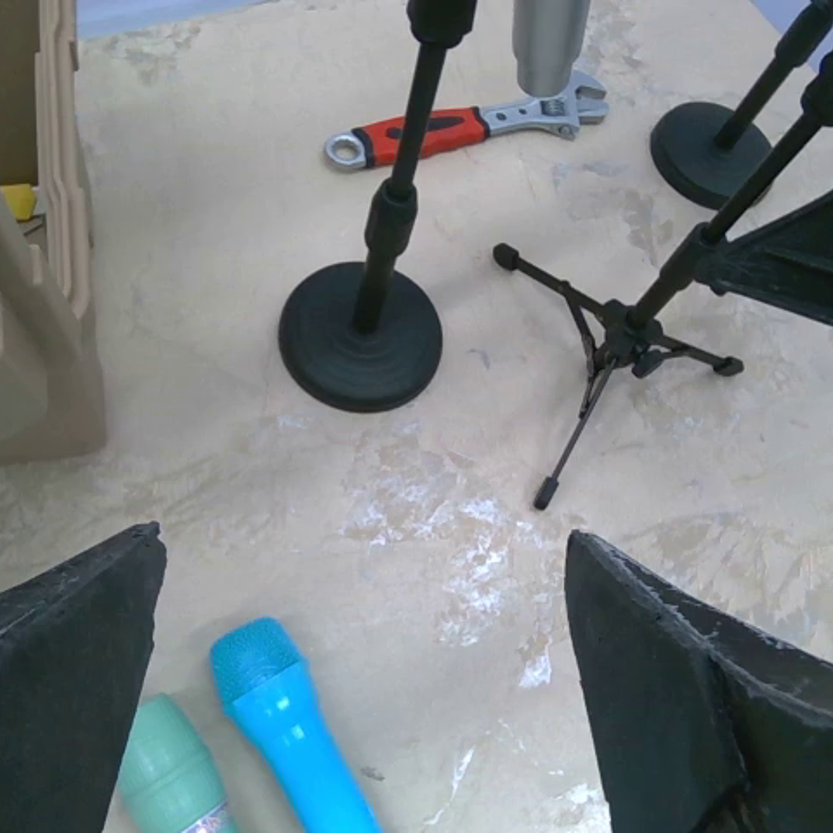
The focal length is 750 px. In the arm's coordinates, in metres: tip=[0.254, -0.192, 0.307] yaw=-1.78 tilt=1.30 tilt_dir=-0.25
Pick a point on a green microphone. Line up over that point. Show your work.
Green microphone: at (170, 788)
Where the gripper would land: (307, 692)
Offset right in the image ≈ -0.061 m
Offset up in the image ≈ -0.044 m
Image right, in the arm's axes = (cos(yaw), sin(yaw)) = (cos(-1.78), sin(-1.78)) = (-0.208, -0.978)
Image up, in the arm's axes = (-sin(yaw), cos(yaw)) = (0.978, -0.208)
Move = offset right · image right + offset up · image up = -0.061 · (-0.208, -0.978) + (-0.044) · (0.978, -0.208) = (-0.030, 0.069) m
Target = tip + move = (0.254, -0.192) + (-0.030, 0.069) = (0.224, -0.123) m
Distance to move = √((-0.030)² + 0.069²) = 0.075 m
Lined up before moving (within 0.02 m)? 0.075 ≥ 0.02, so no
